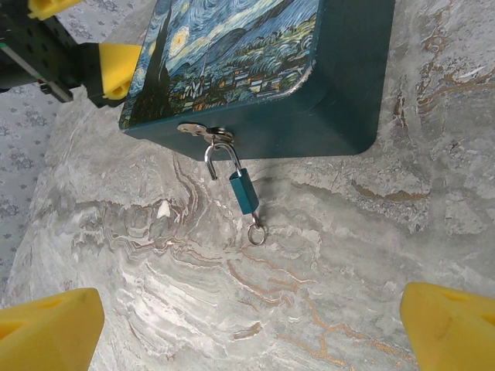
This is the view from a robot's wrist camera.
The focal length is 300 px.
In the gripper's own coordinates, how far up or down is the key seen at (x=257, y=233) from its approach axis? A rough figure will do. Down: 2 inches
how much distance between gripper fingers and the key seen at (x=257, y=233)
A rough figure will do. 5 inches
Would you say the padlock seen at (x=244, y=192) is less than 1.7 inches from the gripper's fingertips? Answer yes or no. No
